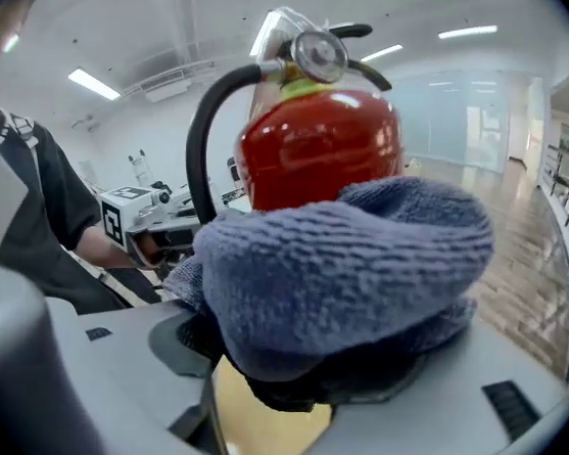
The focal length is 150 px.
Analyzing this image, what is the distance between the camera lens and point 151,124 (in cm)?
249.7

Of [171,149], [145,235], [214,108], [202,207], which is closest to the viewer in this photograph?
[214,108]

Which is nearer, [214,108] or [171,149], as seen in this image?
[214,108]

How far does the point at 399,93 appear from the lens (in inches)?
116.28

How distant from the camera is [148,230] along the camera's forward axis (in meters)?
0.16

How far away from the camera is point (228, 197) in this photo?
149.24 inches

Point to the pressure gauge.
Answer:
(320,54)

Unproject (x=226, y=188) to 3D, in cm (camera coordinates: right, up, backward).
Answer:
(-162.8, 107.2, -405.7)

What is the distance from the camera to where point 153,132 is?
102.89 inches

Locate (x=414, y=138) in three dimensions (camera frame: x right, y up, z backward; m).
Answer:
(3.863, 2.543, -3.338)

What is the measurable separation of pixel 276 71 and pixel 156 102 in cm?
465.6

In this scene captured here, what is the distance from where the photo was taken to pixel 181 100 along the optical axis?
2.53 meters

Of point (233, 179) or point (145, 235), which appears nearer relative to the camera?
point (145, 235)

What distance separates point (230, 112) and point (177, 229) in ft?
14.06

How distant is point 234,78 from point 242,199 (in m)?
1.08

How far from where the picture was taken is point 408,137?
3485 millimetres

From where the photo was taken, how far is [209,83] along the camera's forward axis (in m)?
2.44

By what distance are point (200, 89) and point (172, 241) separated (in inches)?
175.56
